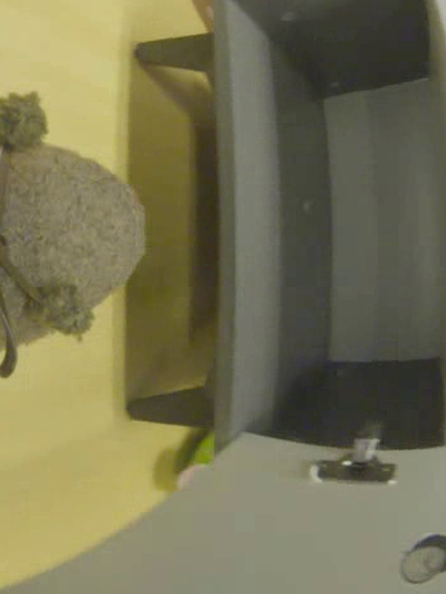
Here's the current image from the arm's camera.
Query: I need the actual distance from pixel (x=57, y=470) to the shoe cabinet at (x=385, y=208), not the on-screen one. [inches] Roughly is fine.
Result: 19
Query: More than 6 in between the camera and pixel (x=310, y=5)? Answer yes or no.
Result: Yes.
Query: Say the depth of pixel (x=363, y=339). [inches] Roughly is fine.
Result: 21
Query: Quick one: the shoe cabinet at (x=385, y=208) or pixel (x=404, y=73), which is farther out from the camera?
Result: shoe cabinet at (x=385, y=208)
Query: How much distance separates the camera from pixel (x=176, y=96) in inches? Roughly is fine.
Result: 17
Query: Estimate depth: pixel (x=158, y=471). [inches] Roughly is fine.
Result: 18
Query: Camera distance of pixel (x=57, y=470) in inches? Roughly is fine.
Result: 12
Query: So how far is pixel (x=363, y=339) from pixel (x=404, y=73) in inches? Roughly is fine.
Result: 13
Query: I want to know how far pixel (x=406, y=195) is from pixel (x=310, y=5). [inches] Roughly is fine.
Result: 11
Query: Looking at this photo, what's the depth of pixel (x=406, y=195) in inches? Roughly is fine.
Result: 19
